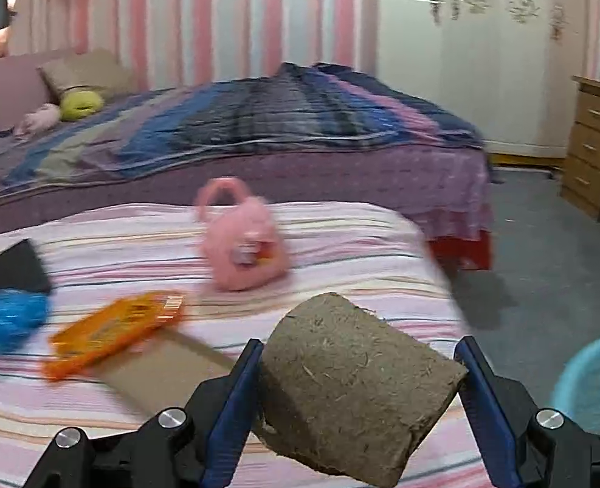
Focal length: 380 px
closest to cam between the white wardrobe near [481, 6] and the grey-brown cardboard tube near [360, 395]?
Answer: The grey-brown cardboard tube
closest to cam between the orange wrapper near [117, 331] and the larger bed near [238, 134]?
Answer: The orange wrapper
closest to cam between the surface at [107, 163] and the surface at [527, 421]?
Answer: The surface at [527, 421]
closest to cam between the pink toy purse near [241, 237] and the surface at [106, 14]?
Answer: The pink toy purse near [241, 237]
